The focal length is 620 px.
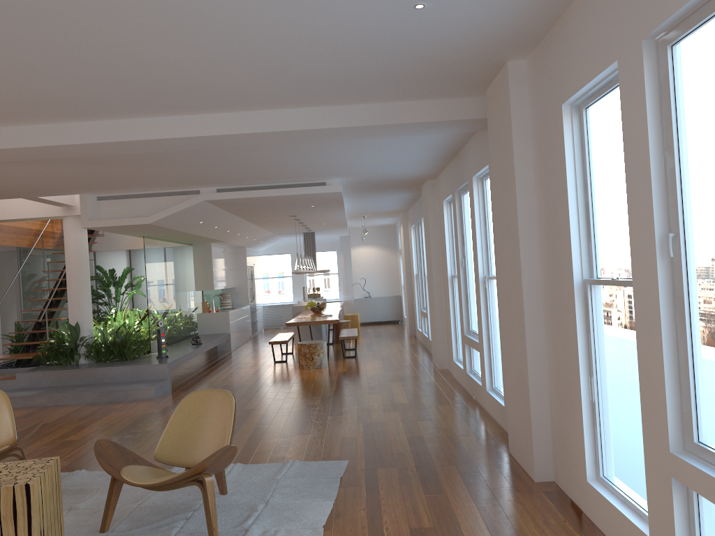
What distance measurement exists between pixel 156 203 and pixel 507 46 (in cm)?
568

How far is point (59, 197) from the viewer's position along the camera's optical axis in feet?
28.5

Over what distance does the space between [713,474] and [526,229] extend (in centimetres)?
213

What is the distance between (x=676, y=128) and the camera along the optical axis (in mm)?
2440

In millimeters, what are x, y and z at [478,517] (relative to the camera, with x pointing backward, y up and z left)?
(-3585, -1445, -701)

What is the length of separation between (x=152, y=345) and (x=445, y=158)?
19.0 ft

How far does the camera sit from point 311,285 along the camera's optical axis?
18099 millimetres

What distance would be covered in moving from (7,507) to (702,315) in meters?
3.27

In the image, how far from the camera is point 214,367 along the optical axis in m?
10.5

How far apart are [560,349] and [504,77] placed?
1859mm

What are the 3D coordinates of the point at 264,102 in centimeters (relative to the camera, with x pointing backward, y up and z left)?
(-473, 126, 71)

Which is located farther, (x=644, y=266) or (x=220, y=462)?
(x=220, y=462)

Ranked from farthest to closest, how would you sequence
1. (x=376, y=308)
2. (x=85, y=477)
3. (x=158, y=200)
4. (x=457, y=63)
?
1. (x=376, y=308)
2. (x=158, y=200)
3. (x=85, y=477)
4. (x=457, y=63)

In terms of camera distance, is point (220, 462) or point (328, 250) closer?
point (220, 462)

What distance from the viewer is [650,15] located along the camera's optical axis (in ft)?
8.00

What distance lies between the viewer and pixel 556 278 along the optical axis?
3776mm

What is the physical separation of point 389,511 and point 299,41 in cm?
283

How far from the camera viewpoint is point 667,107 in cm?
247

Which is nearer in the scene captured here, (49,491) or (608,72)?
(608,72)

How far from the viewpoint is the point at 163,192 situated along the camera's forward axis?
8.21 metres

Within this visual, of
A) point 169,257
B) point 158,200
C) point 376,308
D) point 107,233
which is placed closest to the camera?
point 158,200

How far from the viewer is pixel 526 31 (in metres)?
3.61

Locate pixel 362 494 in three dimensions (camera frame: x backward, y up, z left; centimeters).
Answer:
(-408, -149, -3)
